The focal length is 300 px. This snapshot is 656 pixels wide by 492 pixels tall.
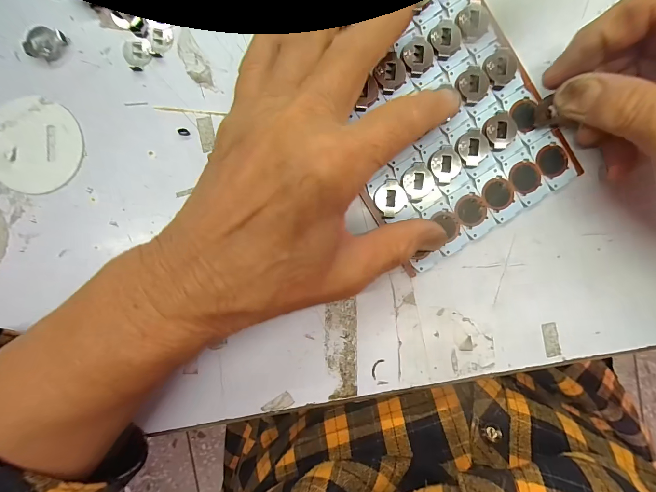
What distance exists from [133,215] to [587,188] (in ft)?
0.870

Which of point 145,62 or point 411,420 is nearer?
point 145,62

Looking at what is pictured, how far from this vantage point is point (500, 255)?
0.176 meters

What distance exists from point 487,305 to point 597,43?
13.6 centimetres

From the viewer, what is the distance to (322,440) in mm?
211

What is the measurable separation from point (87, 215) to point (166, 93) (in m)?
0.083

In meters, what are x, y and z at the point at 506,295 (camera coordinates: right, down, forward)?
(0.105, 0.029, 0.176)

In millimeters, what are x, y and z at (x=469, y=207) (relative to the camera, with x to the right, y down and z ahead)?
(82, -22, 173)

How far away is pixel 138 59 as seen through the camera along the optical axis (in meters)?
0.170

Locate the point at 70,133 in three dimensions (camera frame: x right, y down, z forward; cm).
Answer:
(-14.7, -6.4, 17.0)

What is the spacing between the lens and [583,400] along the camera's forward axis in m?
0.256

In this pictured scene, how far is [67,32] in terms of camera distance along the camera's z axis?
169mm

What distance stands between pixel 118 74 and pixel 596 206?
28.5 cm

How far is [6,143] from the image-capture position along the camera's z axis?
168 millimetres

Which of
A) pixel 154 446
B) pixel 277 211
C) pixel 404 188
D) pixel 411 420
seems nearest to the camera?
pixel 277 211

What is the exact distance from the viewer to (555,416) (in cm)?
20.7

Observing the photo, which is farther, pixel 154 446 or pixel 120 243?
pixel 154 446

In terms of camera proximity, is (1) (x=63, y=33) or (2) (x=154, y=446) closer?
(1) (x=63, y=33)

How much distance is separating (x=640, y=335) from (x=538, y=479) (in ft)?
0.369

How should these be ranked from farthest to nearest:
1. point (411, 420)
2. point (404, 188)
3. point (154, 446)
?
point (154, 446) → point (411, 420) → point (404, 188)

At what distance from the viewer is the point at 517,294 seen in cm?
17.6

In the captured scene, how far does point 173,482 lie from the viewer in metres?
0.937

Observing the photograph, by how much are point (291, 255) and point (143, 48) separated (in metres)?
0.156
